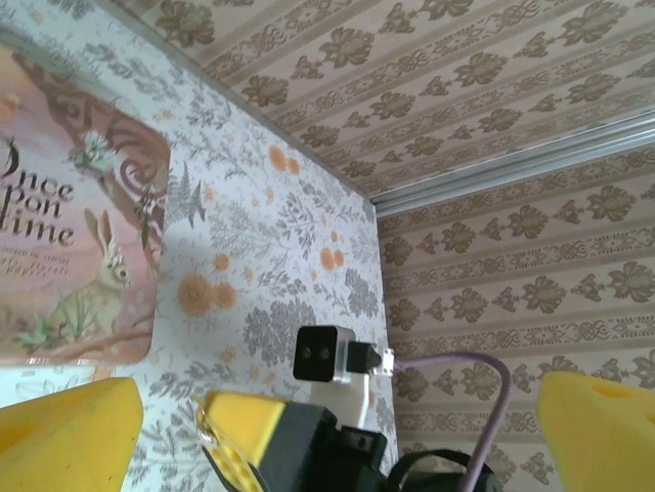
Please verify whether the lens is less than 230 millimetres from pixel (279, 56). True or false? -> false
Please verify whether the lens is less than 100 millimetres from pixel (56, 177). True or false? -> false
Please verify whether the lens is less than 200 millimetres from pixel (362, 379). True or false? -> false
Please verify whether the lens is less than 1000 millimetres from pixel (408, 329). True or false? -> true
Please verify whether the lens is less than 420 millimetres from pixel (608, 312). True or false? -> false
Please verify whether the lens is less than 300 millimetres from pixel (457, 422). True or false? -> false
